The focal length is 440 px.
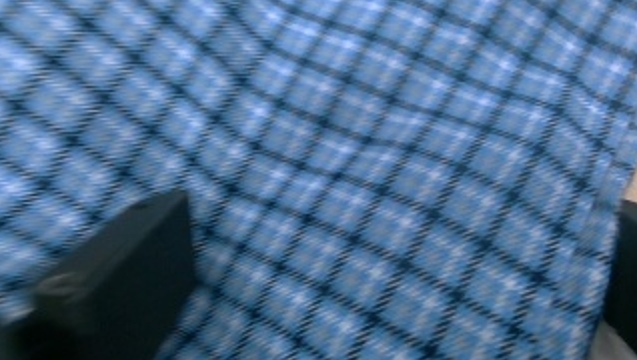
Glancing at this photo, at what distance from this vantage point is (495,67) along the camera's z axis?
10.8cm

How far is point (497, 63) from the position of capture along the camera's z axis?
0.11 m

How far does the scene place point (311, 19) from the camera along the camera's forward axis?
0.402 feet

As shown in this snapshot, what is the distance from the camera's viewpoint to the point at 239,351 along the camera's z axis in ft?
0.27

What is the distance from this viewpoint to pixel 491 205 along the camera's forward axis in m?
0.08

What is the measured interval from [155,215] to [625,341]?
0.289 ft

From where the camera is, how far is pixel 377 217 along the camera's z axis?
0.284ft

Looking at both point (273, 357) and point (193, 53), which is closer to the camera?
point (273, 357)

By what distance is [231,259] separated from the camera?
0.09 meters

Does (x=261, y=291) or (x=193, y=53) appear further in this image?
(x=193, y=53)

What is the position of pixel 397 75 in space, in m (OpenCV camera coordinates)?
(0.021, -0.027, 0.113)

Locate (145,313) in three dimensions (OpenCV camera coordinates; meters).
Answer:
(-0.029, 0.022, 0.074)

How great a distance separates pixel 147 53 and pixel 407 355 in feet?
0.30

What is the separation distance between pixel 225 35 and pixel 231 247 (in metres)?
0.06

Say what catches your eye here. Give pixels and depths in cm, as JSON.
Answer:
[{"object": "cloth", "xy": [369, 89], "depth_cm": 11.4}]

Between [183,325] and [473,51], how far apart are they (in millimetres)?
93

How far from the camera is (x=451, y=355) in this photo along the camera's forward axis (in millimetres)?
76
